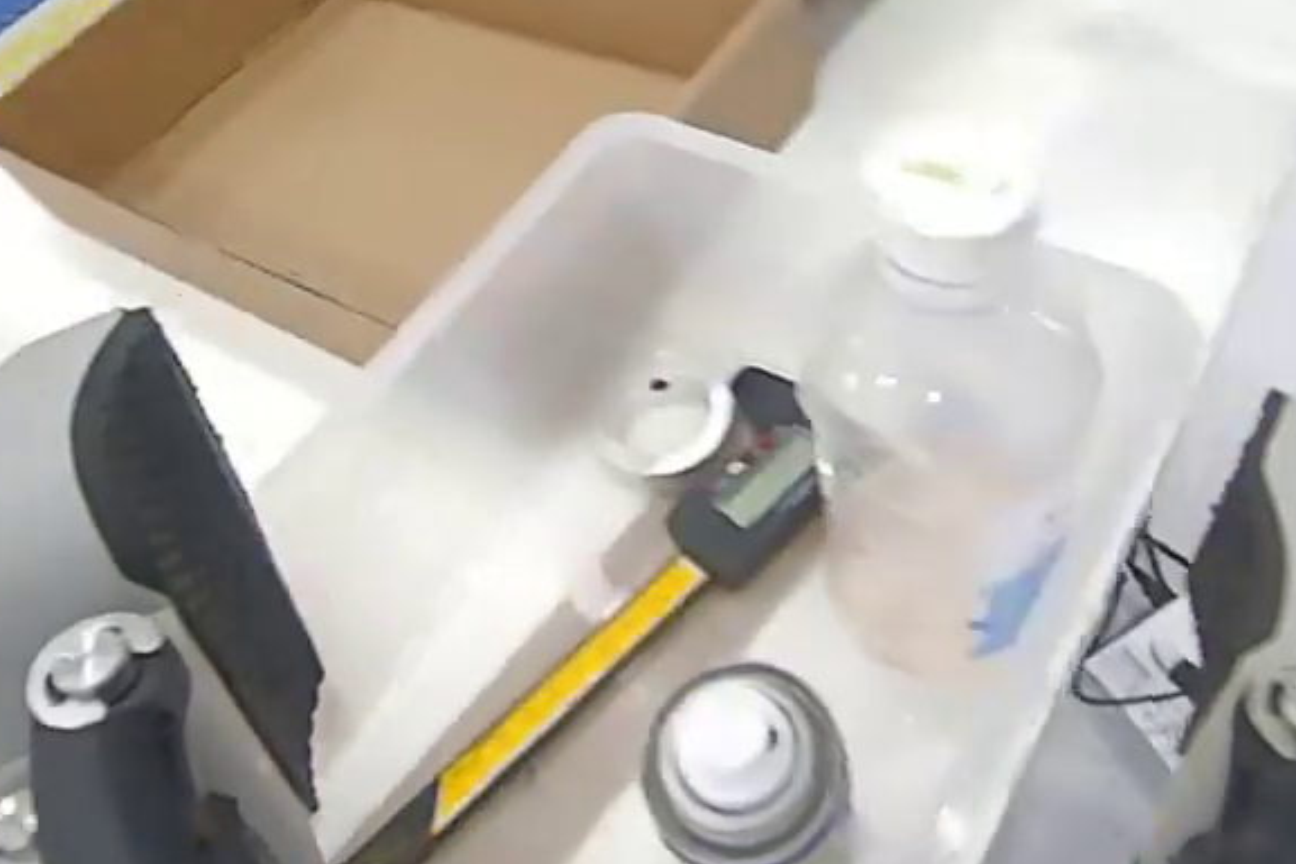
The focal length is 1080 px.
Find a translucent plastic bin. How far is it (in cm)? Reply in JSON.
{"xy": [454, 508], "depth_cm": 35.7}
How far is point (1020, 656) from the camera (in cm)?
23.6
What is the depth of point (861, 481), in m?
0.25
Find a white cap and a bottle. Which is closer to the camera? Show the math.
White cap: pixel (953, 196), depth ≈ 19.5 cm
Bottle: pixel (953, 369), depth ≈ 21.8 cm
Compare the depths: 19.5 < 21.8
Closer to the camera: white cap
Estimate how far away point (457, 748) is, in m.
0.33
